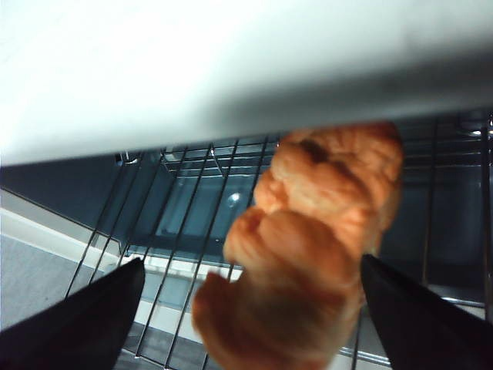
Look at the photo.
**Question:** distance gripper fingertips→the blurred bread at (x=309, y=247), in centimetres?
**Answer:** 2.0 centimetres

